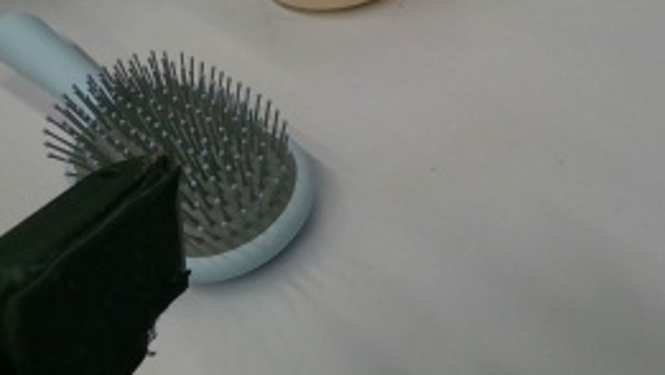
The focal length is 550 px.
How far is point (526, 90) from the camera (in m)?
0.254
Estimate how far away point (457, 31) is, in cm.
29.2
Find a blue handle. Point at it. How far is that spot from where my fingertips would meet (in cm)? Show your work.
Where the fingertips would meet: at (440, 170), depth ~ 11.2 cm
Blue handle: at (47, 57), depth ~ 27.3 cm
Ahead = object depth - fingertip depth = 27.3 - 11.2 = 16.1 cm
Right of the fingertips ~ -18.2 cm
Down from the fingertips ~ -4.4 cm
Distance = sqrt(ahead**2 + right**2 + down**2) = sqrt(16.1**2 + (-18.2)**2 + (-4.4)**2) = 24.7 cm
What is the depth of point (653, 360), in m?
0.164
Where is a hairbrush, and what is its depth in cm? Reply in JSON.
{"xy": [149, 105], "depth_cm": 21.9}
